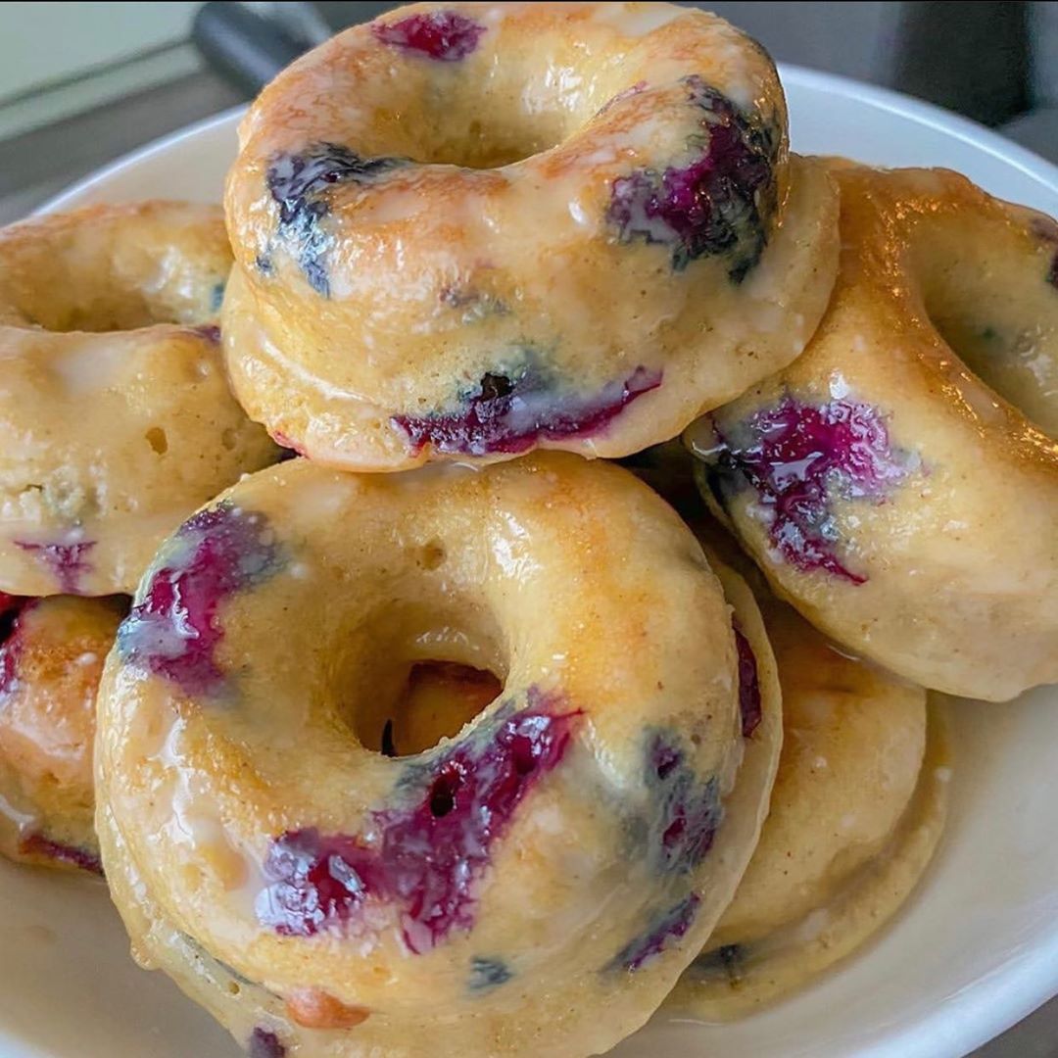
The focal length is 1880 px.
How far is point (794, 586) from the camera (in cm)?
24.0
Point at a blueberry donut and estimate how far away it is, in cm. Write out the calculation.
Location: (825, 827)
Endpoints: (758, 1007), (880, 671)
Apparent size = √((880 - 758)² + (1007 - 671)²) = 357 px
True size ≈ 4.6 cm
Depth = focal length · true size / apparent size = 1880 · 4.6 / 357 = 24.2 cm
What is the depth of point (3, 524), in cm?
24.5
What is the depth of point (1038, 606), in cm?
23.2
